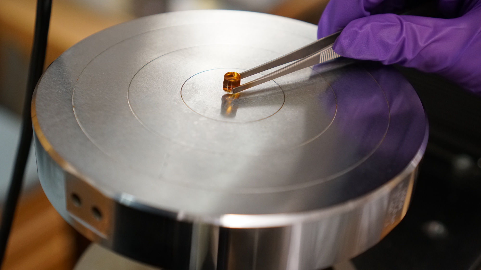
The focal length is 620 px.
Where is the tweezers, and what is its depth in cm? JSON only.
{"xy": [302, 62], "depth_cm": 29.4}
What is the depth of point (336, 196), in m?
0.230
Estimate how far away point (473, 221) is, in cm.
37.5
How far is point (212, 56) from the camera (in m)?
0.311
